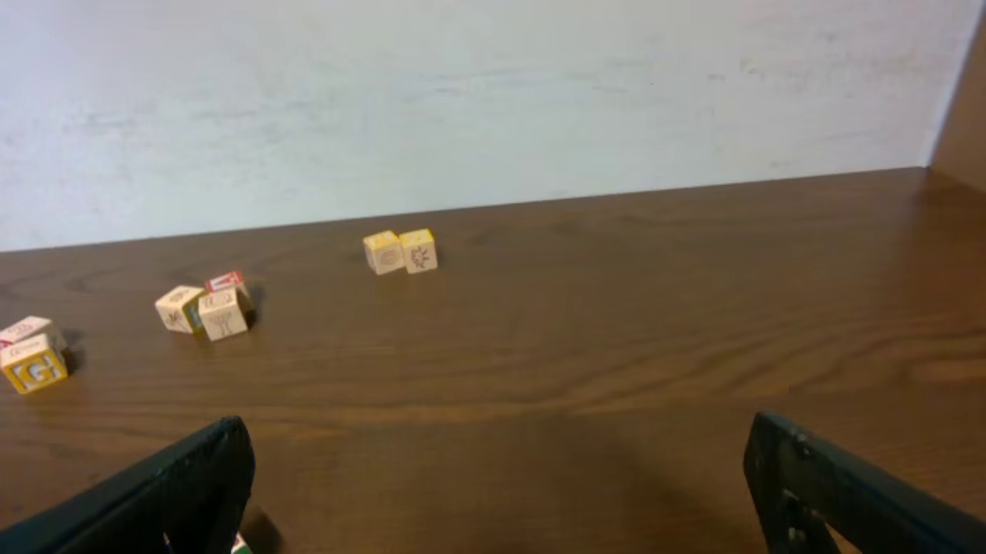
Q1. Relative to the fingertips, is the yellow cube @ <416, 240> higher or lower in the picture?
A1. The yellow cube @ <416, 240> is higher in the picture.

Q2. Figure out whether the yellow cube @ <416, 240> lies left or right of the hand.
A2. left

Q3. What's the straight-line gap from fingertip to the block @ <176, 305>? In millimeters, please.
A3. Estimated at 412 mm.

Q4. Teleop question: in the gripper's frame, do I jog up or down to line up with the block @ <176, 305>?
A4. You'd move down.

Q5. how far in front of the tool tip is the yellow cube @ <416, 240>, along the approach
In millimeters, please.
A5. Around 375 mm forward.

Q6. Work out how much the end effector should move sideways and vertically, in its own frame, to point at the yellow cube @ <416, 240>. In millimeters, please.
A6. Go 71 mm left and 97 mm down.

